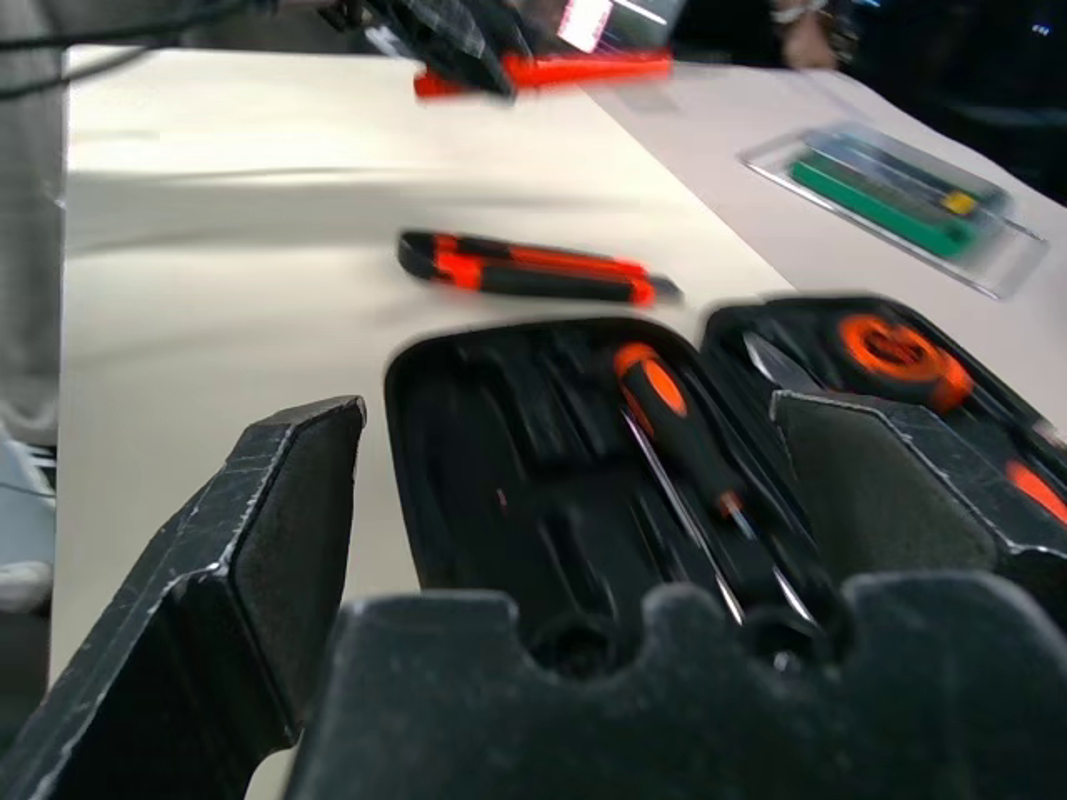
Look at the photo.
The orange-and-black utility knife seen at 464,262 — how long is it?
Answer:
Probably 16.3 cm.
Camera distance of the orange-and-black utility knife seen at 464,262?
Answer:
Around 34.1 cm.
